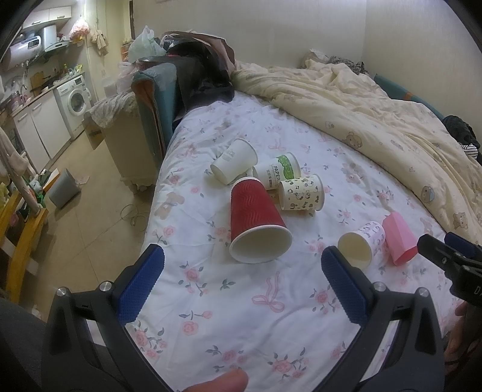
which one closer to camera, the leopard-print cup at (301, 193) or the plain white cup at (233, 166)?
leopard-print cup
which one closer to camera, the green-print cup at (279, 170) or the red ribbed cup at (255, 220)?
red ribbed cup
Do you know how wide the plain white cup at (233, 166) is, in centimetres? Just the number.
6.0
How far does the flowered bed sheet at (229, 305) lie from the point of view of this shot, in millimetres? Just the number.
221
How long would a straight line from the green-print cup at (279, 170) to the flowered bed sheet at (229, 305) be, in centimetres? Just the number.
24.7
